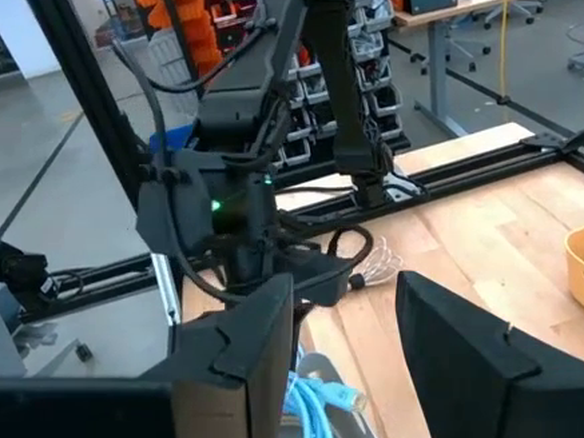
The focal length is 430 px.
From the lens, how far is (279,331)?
80 mm

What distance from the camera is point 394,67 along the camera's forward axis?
3.874m

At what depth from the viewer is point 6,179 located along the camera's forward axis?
358.4cm

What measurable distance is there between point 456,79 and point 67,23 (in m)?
3.406

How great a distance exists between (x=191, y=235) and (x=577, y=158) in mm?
749

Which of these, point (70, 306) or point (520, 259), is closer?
point (520, 259)

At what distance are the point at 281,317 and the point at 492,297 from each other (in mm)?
569

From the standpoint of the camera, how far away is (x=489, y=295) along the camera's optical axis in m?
0.577

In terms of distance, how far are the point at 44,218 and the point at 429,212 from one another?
2902 millimetres

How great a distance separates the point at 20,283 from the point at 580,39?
4338mm

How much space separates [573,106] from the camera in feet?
8.788

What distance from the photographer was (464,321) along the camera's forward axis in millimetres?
75

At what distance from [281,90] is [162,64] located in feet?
8.218

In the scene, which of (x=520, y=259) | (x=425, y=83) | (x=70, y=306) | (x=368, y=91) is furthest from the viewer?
(x=425, y=83)

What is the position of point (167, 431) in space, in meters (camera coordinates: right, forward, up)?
(-0.010, 0.036, -0.018)

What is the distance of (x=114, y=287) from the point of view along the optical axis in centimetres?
74.9

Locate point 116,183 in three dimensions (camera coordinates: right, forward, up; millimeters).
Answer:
(-1261, 3132, 256)

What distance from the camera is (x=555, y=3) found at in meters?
4.504

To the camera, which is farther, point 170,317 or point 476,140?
point 476,140

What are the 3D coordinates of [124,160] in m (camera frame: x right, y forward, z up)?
(-0.240, 0.625, 0.084)

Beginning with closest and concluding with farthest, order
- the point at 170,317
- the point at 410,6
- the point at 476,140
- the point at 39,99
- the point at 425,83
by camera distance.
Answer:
the point at 170,317
the point at 476,140
the point at 410,6
the point at 425,83
the point at 39,99

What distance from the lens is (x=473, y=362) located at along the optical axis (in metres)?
0.066

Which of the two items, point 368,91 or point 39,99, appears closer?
point 368,91
